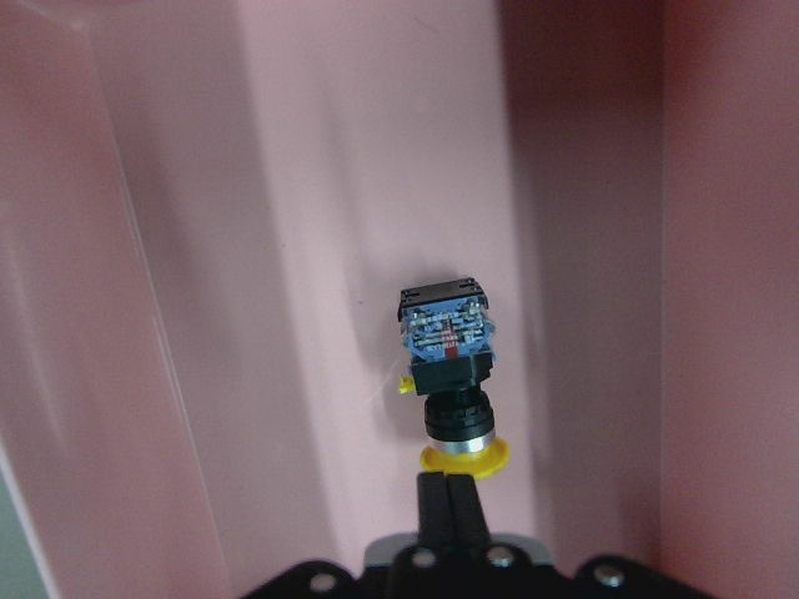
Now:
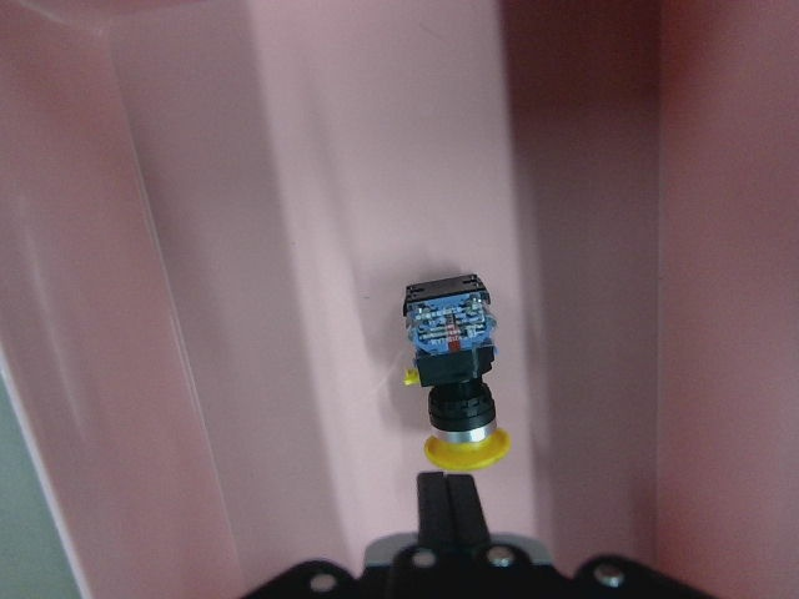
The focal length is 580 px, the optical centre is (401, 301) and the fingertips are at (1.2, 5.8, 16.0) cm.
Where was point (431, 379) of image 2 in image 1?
[427, 387]
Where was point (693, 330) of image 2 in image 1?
[699, 332]
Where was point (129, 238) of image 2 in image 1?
[110, 239]
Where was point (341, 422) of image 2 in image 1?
[333, 432]
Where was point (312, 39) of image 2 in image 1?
[302, 35]
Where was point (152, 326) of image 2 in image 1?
[135, 330]
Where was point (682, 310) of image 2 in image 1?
[686, 312]
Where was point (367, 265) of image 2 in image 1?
[361, 268]
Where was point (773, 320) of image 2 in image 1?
[784, 321]
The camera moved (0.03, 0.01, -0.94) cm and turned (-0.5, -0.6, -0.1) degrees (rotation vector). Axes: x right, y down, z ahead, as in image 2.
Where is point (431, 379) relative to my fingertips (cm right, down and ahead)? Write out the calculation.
Match in image 1: (427, 387)
Lens distortion: small
With the camera's turn undone = (427, 387) rotated by (0.5, 0.6, 0.1) degrees = (433, 382)
Disparity in y = 382 - 379 = 3 px, too small to triangulate
Estimated depth ≈ 23.2 cm
Right of the camera = (x - centre x) · depth / focal length = (431 - 401) · 23.2 / 580 = 1.2 cm
Down from the camera = (y - centre y) · depth / focal length = (379 - 301) · 23.2 / 580 = 3.1 cm
From the fingertips = (right, down, depth) - fingertips = (1.2, 3.1, 23.2) - (1.2, 5.8, 16.0) = (0.0, -2.7, 7.2) cm
Is that point where the fingertips would close? no
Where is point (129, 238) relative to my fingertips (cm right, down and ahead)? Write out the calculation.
Match in image 1: (110, 239)
Lens distortion: small, but the point shifts too little to triangulate reliably
Estimated depth ≈ 22.6 cm
Right of the camera = (x - centre x) · depth / focal length = (129 - 401) · 22.6 / 580 = -10.6 cm
Down from the camera = (y - centre y) · depth / focal length = (238 - 301) · 22.6 / 580 = -2.5 cm
From the fingertips = (right, down, depth) - fingertips = (-10.6, -2.5, 22.6) - (1.2, 5.8, 16.0) = (-11.8, -8.3, 6.6) cm
Is that point where the fingertips would close? no
